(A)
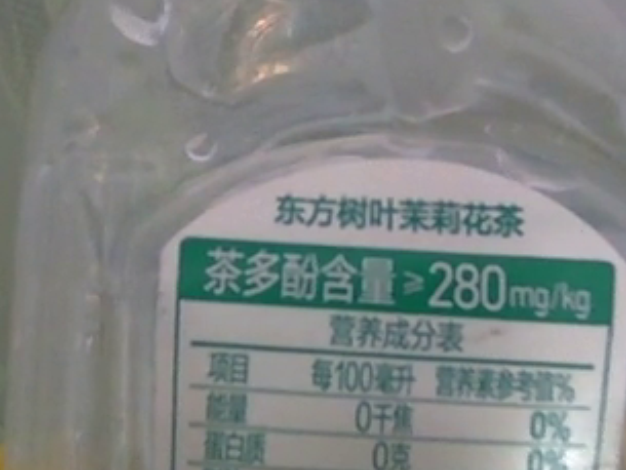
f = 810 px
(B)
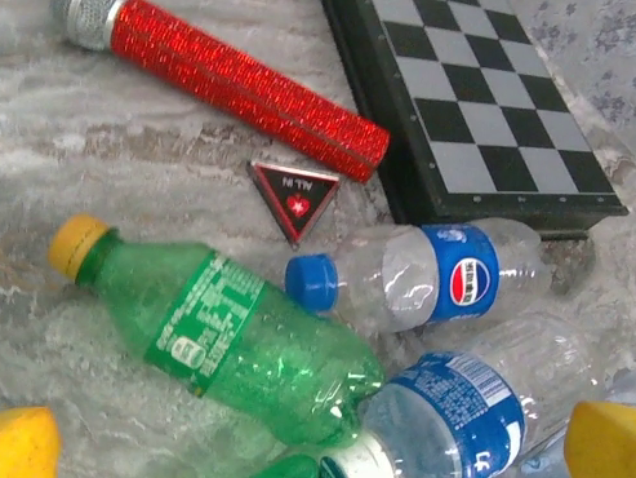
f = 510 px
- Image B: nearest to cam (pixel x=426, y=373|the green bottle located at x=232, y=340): green bottle located at x=232, y=340
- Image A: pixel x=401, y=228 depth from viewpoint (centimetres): 5.6
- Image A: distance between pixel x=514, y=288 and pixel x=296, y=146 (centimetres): 1.9
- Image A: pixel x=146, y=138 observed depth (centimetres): 6.2
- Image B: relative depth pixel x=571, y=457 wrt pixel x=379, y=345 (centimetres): -20.8
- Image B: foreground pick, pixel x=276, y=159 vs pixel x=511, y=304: pixel x=511, y=304
